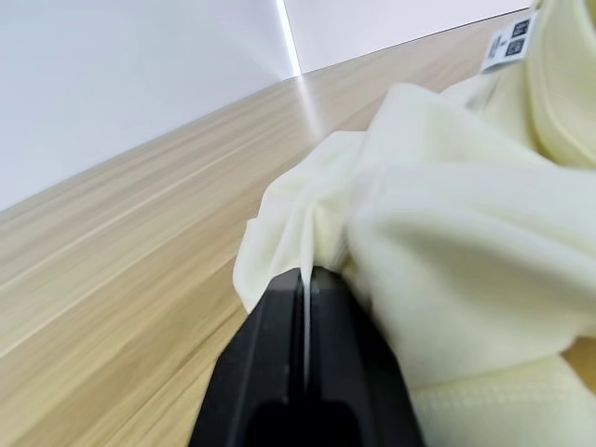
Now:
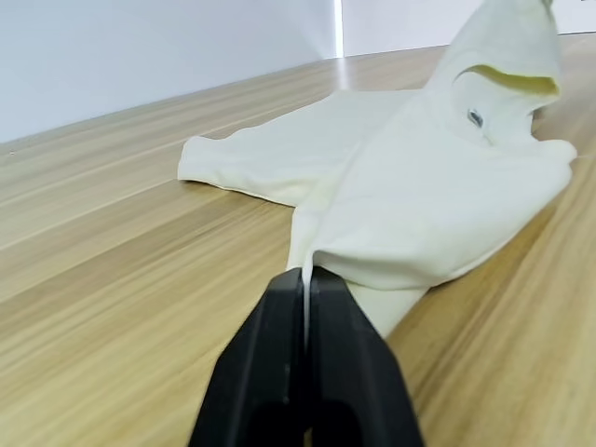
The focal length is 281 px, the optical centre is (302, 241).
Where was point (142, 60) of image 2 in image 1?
[73, 124]
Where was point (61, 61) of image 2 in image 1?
out of view
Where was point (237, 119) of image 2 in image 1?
[179, 182]
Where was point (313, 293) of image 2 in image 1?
on the gripper
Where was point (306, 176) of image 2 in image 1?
hidden
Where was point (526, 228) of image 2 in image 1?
out of view
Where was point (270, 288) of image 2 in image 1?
on the gripper
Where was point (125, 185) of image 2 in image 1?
[16, 332]
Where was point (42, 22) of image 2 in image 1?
out of view
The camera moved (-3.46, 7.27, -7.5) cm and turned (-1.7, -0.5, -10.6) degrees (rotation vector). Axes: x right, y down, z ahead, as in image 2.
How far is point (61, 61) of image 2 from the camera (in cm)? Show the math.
Same point in image 1: out of view, so can't triangulate
Depth by eye ≈ 49.0 cm
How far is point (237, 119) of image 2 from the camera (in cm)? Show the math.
Same point in image 1: (179, 182)
Lens distortion: small
With the camera's turn undone = (179, 182) rotated by (1.7, 0.5, 10.6) degrees = (195, 152)
Parallax in x = 195 - 237 = -42 px
Pixels from centre = 195 - 302 = -107 px
Depth = (focal length · move right - pixels from centre · move ahead) / parallax = (281 · (-3.46) - (-107) · (-7.5)) / (-42) = (-972.26 - 802.5) / (-42) = -1774.76 / (-42) = 42.3 cm
